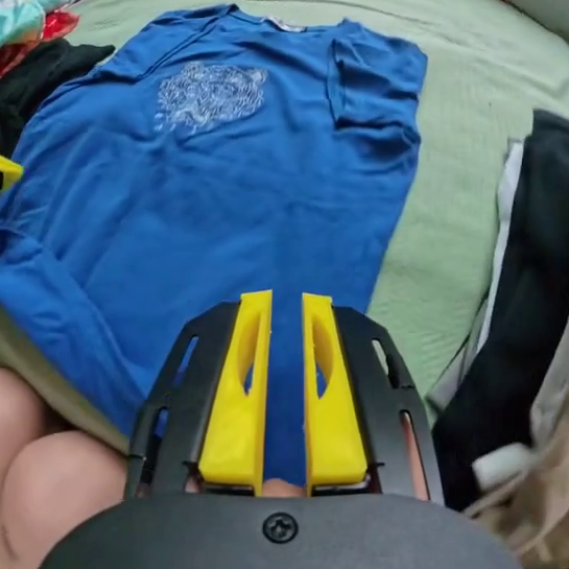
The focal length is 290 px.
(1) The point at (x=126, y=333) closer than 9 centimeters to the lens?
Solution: Nope
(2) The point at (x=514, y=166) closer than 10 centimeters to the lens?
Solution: Nope
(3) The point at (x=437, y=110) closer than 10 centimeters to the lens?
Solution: Nope
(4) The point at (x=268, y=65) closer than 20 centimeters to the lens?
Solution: Nope
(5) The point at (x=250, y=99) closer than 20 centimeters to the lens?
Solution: Nope
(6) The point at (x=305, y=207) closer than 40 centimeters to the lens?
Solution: Yep
